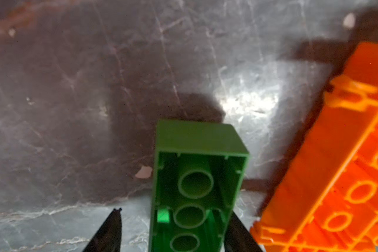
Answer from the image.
How big is the sideways gap from the hand to the orange beam at [368, 163], and which way?
=> 72 mm to the right
Before approaching the green brick at [193, 194], how far must I move horizontally and vertically to be lined up?
=> 8 mm to the right, 27 mm up
To aim straight at the orange beam at [368, 163], how far up or down in the end effector's frame should the gripper travel?
=> 38 mm up
